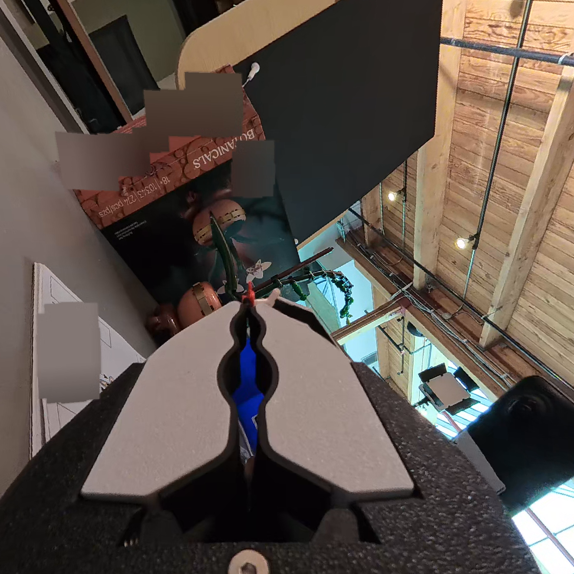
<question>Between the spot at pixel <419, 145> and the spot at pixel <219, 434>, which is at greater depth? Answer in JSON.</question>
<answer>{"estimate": "spot at pixel <419, 145>"}</answer>
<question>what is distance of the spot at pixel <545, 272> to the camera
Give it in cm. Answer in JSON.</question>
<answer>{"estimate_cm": 364.6}</answer>
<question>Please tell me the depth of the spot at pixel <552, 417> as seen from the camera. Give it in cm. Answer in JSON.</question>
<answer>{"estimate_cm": 17.6}</answer>
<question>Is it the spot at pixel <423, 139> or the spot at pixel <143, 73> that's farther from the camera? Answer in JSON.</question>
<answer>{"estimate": "spot at pixel <143, 73>"}</answer>
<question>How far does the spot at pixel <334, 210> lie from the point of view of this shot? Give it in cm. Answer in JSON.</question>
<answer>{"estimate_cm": 66.4}</answer>
